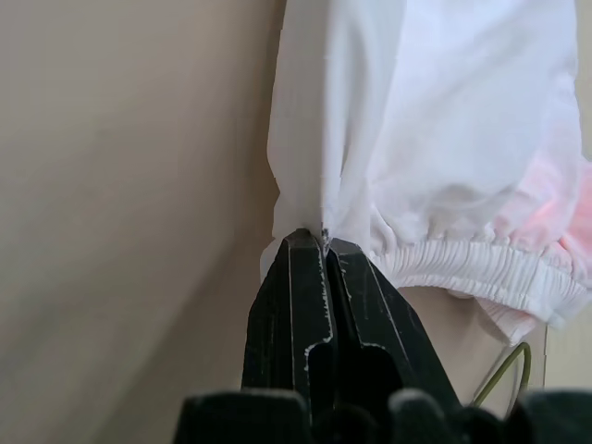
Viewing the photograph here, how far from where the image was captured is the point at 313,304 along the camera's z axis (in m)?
0.064

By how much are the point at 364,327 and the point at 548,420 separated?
26mm

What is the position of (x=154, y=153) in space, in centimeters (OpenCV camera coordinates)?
(-4.0, -2.0, 10.8)

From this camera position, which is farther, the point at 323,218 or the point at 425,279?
the point at 425,279

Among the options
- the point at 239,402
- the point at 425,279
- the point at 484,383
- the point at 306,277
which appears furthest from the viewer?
the point at 484,383

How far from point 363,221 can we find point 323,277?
0.033 meters

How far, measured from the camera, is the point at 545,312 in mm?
172

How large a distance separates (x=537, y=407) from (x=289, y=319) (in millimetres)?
36

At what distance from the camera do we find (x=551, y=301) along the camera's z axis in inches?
6.79

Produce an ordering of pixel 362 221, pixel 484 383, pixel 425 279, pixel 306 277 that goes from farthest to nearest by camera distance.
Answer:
pixel 484 383 > pixel 425 279 > pixel 362 221 > pixel 306 277

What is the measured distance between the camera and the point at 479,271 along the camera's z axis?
0.489ft

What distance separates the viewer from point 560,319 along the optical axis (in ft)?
0.600

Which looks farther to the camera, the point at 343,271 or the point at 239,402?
the point at 343,271

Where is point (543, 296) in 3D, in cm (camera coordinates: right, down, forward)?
(11.7, 3.6, 16.8)

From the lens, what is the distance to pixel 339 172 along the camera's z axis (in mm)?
83

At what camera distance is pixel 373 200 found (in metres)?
0.113

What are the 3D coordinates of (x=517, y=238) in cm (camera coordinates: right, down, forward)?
(9.6, 0.8, 15.3)

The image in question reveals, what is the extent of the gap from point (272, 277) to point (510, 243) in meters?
0.125

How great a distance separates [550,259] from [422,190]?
8.9 centimetres

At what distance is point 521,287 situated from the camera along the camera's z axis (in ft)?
0.527

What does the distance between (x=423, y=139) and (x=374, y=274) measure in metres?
0.070

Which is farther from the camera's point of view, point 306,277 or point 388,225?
point 388,225

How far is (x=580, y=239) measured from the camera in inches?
6.87
